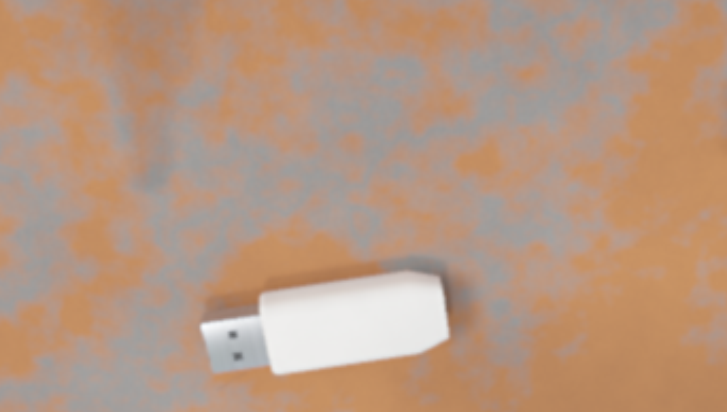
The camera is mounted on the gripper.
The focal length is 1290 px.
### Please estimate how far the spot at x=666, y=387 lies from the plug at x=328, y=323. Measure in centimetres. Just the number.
7.5

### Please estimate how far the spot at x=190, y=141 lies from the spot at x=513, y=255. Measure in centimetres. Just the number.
6.7

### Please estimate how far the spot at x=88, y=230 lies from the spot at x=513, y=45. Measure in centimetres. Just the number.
8.7

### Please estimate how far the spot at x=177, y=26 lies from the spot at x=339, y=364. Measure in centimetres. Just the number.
7.4

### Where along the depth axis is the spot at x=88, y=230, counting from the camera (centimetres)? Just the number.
24.5

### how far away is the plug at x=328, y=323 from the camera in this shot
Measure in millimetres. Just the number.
248

